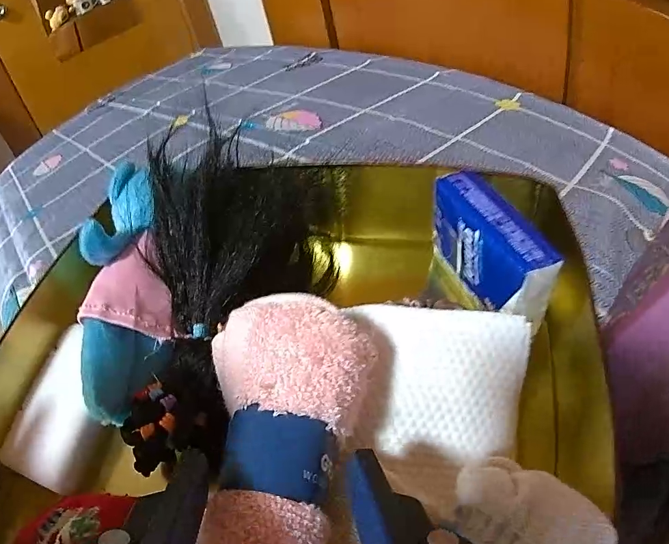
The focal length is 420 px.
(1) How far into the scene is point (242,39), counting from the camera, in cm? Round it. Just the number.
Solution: 165
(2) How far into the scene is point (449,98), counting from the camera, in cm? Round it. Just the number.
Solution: 41
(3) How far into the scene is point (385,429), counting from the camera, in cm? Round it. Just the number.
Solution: 15
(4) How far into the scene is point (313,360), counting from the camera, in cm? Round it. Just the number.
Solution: 13
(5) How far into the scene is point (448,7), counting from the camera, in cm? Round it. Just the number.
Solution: 44
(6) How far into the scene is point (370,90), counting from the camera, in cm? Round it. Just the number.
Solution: 44
